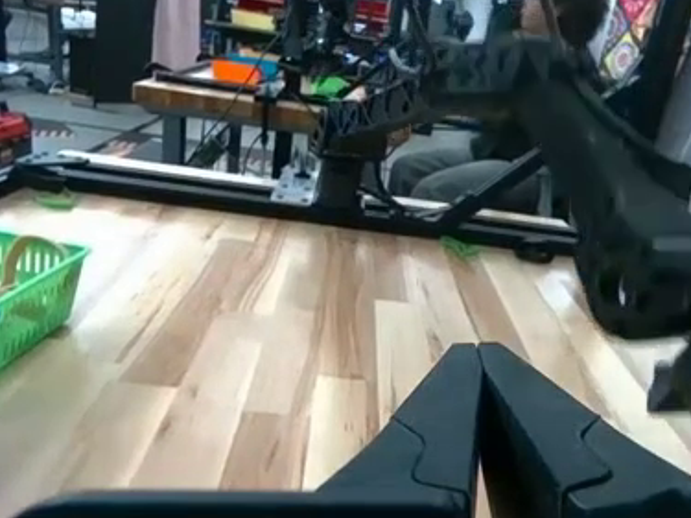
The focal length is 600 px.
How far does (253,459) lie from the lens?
1.151 ft

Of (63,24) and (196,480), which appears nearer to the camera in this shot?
(196,480)

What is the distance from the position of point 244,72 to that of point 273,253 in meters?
1.622

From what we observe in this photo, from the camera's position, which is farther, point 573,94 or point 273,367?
point 273,367

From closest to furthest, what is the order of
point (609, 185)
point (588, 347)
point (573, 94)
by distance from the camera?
point (609, 185) < point (573, 94) < point (588, 347)

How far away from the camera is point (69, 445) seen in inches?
13.74

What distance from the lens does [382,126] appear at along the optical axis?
636mm

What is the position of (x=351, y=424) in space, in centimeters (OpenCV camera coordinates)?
(0.5, 10.8, 39.0)

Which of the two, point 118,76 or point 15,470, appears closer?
point 15,470

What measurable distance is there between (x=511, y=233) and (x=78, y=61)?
18.117ft

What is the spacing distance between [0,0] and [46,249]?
5532 mm

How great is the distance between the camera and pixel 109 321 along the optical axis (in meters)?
0.483

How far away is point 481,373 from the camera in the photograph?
8.9cm

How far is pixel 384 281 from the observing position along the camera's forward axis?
61.9cm

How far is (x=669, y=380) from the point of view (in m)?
0.283

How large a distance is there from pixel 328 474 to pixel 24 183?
0.583m

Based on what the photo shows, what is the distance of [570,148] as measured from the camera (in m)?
0.358

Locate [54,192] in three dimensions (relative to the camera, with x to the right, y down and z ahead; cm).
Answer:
(-33.6, -7.7, 74.9)

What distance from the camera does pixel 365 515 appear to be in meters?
0.035

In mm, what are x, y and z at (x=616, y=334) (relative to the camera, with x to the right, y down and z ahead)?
(144, 40, 300)

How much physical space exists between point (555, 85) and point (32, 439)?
381 millimetres

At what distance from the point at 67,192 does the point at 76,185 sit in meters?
0.015

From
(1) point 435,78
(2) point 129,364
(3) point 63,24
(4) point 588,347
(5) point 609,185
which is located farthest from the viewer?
(3) point 63,24
